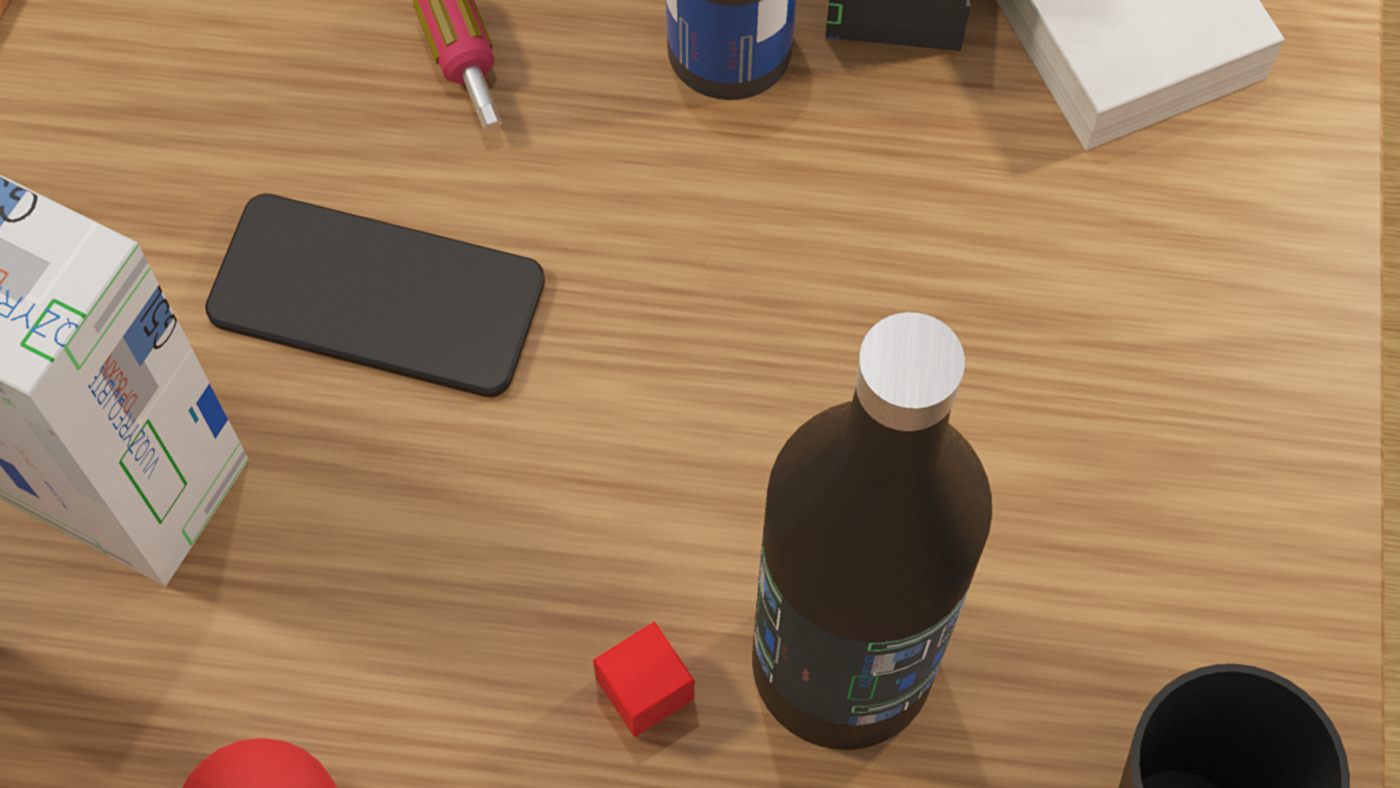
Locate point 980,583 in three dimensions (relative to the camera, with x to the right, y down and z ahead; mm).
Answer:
(119, 80, 898)

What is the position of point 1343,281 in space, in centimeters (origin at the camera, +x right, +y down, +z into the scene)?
(28.9, -5.1, 95.5)

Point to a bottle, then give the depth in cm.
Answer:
(870, 544), 67.8 cm

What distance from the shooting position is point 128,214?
38.06 inches

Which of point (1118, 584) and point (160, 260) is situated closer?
point (1118, 584)

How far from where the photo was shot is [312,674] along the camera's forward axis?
88.1cm

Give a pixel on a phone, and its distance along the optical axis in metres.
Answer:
(376, 294), 0.942 metres

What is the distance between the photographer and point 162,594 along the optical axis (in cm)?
89.4

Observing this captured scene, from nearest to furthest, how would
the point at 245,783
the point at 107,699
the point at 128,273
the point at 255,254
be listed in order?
the point at 128,273, the point at 245,783, the point at 107,699, the point at 255,254

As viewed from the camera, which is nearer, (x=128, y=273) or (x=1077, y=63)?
(x=128, y=273)

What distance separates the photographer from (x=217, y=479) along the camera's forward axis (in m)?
0.895

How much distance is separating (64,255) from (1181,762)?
1.550 ft

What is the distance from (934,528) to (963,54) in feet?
1.268

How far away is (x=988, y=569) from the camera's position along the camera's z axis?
900mm

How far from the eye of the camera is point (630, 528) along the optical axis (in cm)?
90.7

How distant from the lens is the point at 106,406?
2.519 ft

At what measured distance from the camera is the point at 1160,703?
0.769 metres

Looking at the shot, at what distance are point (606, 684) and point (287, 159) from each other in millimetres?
298

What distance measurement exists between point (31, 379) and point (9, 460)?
125 millimetres
